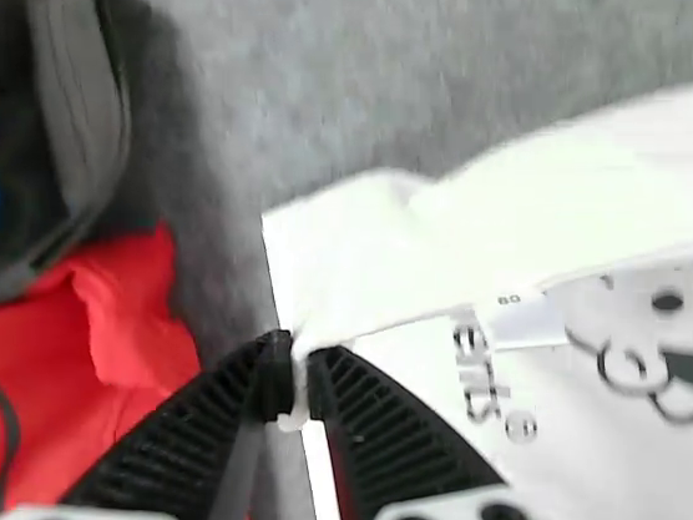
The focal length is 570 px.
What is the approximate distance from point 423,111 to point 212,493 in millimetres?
168

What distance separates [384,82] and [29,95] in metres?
0.125

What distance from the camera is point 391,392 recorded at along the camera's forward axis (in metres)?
0.107

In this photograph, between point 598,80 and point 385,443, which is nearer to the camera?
point 385,443

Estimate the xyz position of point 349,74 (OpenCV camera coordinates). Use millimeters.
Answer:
(1, -71, 214)

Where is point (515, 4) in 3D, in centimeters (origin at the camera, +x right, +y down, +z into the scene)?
(6.2, -9.4, 21.0)

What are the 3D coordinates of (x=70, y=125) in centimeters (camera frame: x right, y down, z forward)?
(-9.1, -4.4, 18.3)

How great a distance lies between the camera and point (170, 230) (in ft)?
0.726

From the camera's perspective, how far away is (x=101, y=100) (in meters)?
0.182

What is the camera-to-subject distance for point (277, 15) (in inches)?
8.35

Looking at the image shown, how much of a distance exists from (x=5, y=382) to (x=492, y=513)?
0.153 metres

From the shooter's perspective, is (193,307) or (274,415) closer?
(274,415)

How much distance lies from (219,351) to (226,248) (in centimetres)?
4.2

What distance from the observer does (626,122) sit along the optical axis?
18.8cm

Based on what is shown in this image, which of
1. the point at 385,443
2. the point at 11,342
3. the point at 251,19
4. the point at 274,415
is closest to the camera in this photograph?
the point at 385,443

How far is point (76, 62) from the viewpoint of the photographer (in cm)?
18.1

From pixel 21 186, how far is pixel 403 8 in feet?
0.484

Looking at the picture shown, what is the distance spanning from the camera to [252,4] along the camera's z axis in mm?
212

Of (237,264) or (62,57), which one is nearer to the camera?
(62,57)

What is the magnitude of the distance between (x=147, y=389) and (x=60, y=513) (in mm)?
131

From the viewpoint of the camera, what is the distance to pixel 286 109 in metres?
0.216

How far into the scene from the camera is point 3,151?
0.176 m

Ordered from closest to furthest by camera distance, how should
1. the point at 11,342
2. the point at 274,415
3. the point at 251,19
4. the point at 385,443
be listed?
the point at 385,443 → the point at 274,415 → the point at 11,342 → the point at 251,19
